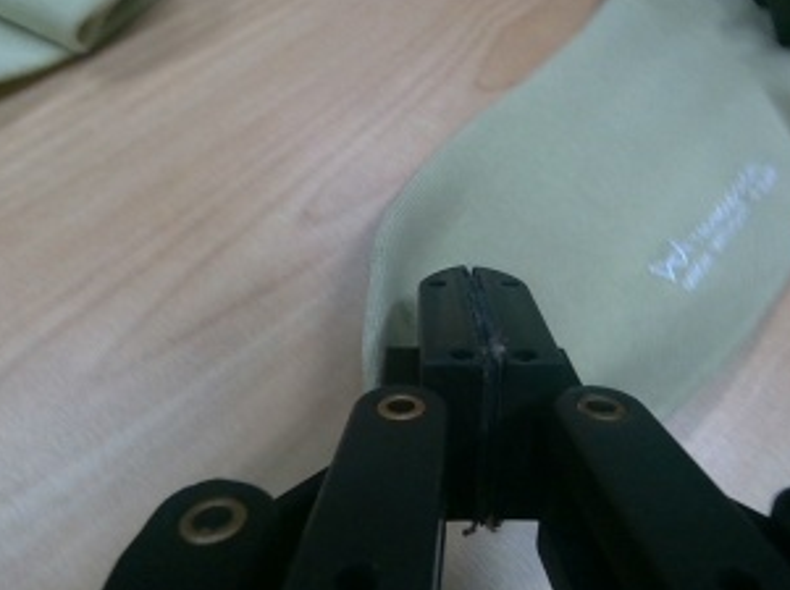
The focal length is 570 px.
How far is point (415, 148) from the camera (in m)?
0.134
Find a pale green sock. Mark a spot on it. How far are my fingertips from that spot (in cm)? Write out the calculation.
Where the fingertips would meet: pixel (463, 337), depth ≈ 11.4 cm
Pale green sock: pixel (633, 187), depth ≈ 13.5 cm
Ahead = object depth − fingertip depth = 13.5 − 11.4 = 2.1 cm
Right of the fingertips ≈ 4.2 cm
Down from the fingertips ≈ -3.4 cm
Straight-line distance = √(ahead² + right² + down²) = √(2.1² + 4.2² + (-3.4)²) = 5.8 cm
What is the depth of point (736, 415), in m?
0.115
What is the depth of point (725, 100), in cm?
15.0
